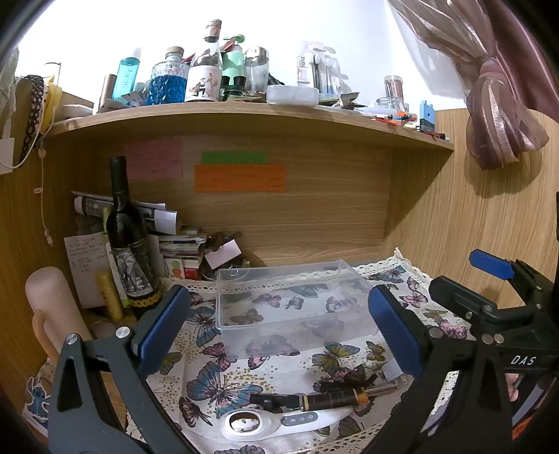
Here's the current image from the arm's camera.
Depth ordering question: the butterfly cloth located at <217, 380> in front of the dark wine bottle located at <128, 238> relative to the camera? Yep
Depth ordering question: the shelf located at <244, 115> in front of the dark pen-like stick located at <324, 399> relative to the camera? Nope
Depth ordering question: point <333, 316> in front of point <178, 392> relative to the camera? Nope
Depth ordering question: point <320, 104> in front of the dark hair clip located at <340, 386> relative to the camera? Nope
